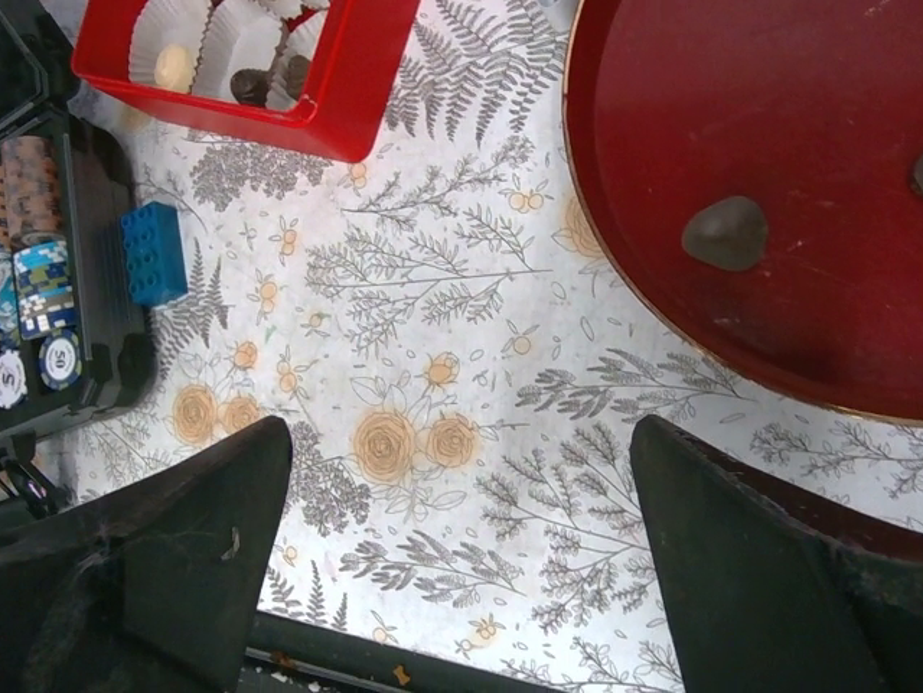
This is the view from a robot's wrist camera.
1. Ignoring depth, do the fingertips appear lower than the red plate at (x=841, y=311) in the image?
yes
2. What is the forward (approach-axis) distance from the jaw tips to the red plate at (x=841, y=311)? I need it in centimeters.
approximately 10.2 centimeters
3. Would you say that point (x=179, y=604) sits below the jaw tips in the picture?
yes
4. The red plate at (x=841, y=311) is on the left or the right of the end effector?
right
